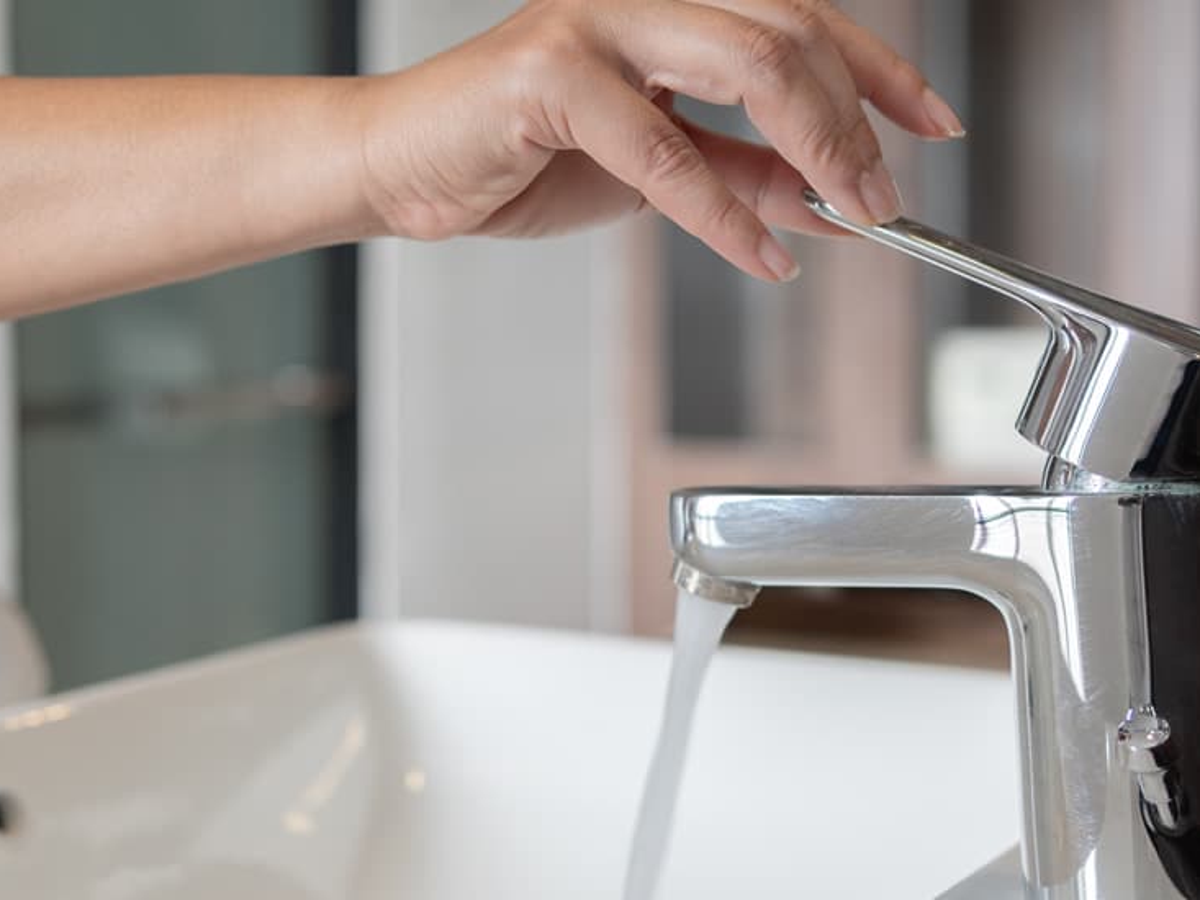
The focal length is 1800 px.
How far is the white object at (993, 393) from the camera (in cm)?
210.2
